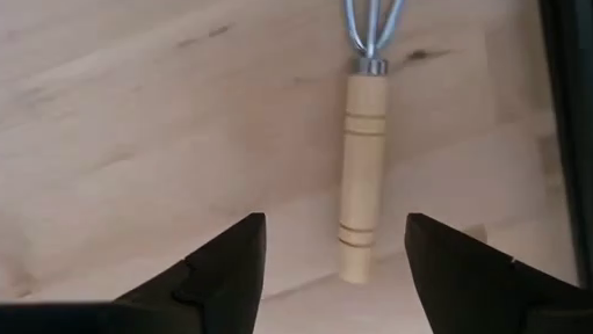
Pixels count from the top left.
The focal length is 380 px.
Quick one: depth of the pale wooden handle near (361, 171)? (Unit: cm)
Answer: Looking through the camera, the pale wooden handle near (361, 171) is about 16.2 centimetres away.
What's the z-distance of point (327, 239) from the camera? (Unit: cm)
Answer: From the lens, point (327, 239) is about 19.0 centimetres away.
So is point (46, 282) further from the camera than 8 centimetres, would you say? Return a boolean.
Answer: true
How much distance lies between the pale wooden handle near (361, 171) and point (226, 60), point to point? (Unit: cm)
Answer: The segment joining the pale wooden handle near (361, 171) and point (226, 60) has a length of 7.5 centimetres.
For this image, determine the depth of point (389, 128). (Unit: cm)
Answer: The range from the camera to point (389, 128) is 17.3 centimetres.
